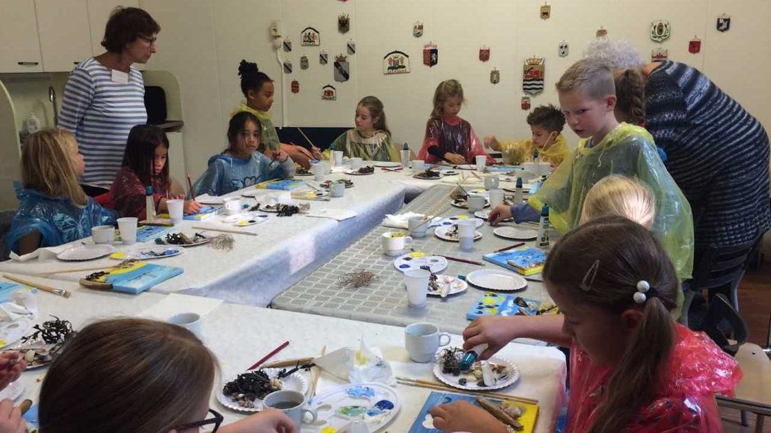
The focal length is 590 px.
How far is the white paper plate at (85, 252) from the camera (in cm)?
215.6
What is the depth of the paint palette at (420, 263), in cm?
212.1
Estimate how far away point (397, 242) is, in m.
2.23
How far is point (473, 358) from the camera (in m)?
1.32
